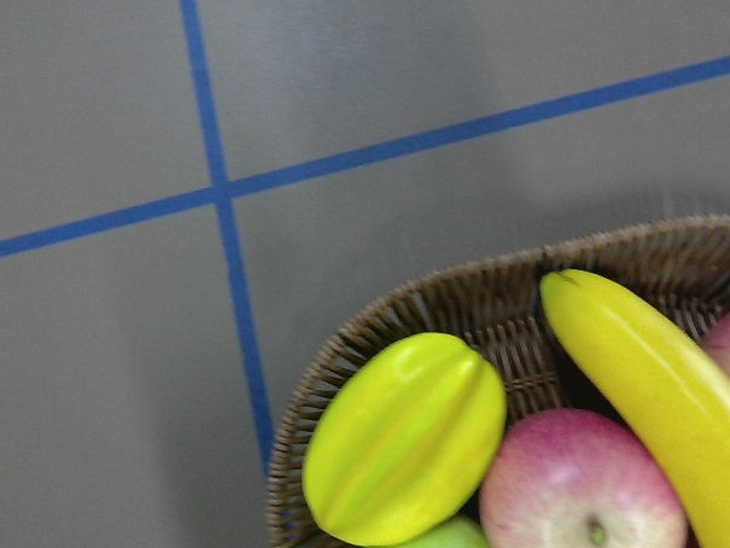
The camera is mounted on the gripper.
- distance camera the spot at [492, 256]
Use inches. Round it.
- 12 inches
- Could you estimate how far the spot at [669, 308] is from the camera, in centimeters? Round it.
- 29 centimeters
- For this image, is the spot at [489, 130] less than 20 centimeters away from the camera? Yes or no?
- No
